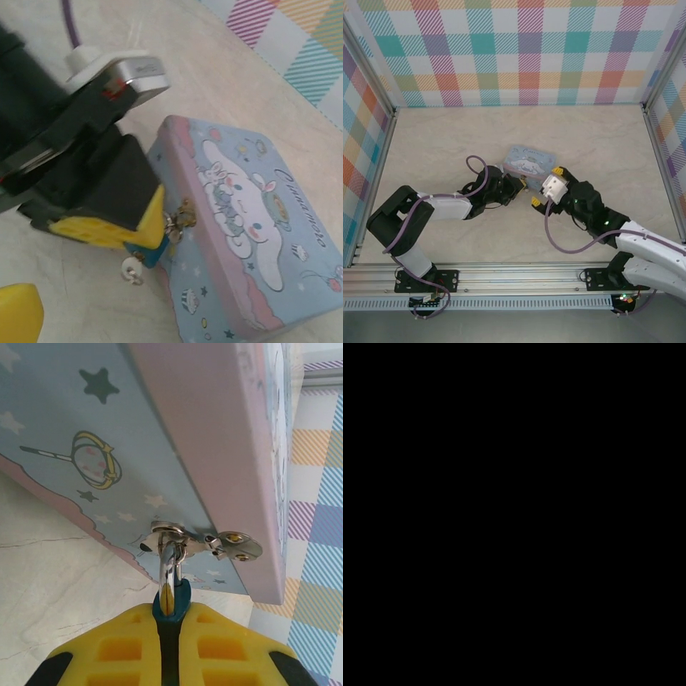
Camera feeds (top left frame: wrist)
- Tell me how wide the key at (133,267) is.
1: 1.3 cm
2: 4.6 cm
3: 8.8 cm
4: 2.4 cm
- 1
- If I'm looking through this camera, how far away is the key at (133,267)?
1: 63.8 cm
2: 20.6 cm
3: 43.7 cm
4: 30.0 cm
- 2
